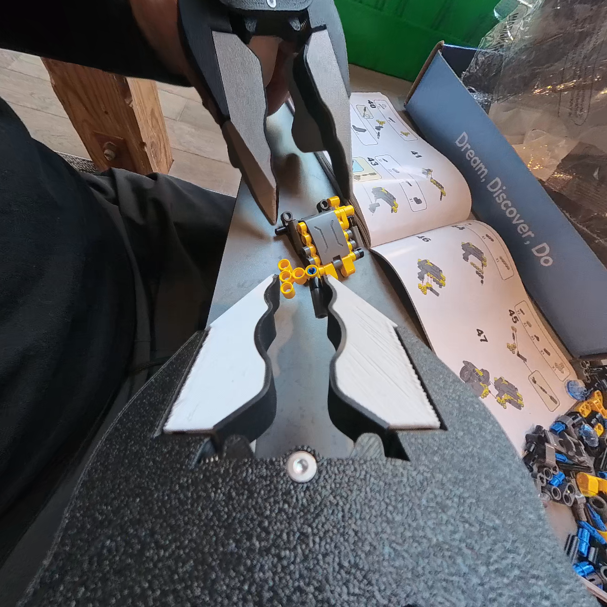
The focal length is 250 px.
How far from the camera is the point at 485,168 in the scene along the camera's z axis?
0.24 m

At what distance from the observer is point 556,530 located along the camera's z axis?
0.17 meters

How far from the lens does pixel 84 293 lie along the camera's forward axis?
0.17 meters

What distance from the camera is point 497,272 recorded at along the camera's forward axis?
8.82 inches

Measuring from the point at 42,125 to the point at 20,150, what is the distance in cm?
121.2

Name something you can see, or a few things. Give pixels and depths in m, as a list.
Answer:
- black axle (317, 297): 0.144 m
- assembly (325, 237): 0.178 m
- wooden post (108, 115): 0.671 m

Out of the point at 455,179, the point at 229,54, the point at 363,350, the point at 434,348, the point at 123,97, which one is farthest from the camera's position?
the point at 123,97

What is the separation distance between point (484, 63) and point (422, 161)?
0.10 meters

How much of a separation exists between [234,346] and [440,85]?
33.0 centimetres

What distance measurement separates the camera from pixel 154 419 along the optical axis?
0.210ft

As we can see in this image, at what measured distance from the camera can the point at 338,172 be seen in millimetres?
195

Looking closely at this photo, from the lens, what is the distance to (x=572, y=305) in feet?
0.71

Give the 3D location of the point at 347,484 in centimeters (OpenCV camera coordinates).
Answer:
(0.8, 3.5, 4.9)

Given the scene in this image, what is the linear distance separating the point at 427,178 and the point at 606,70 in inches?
6.10

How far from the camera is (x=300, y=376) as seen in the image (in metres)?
0.16

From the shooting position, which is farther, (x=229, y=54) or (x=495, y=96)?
(x=495, y=96)

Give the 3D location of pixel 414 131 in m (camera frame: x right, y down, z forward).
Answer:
(0.129, -0.200, 0.295)

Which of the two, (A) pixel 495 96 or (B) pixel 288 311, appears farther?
(A) pixel 495 96
